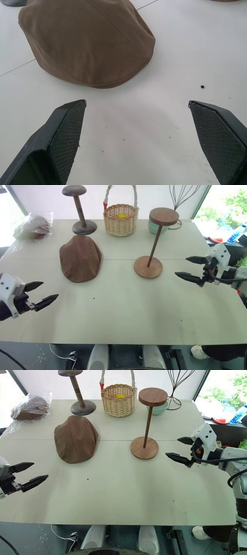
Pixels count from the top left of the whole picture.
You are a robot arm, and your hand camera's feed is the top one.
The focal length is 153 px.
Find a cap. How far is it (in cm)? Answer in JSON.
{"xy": [87, 40], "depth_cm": 21.8}
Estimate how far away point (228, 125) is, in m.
0.07
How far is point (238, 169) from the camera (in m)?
0.06
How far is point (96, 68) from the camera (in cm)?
22.5
